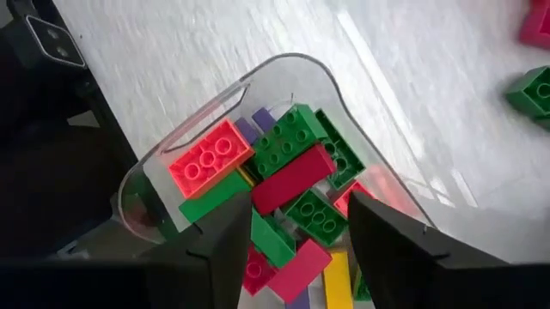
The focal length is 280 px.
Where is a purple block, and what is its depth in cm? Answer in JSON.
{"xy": [249, 132], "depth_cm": 23.9}
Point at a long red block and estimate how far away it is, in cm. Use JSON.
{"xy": [295, 275], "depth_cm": 26.0}
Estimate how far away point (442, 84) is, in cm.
27.5
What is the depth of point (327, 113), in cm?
28.1
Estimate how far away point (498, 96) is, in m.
0.273
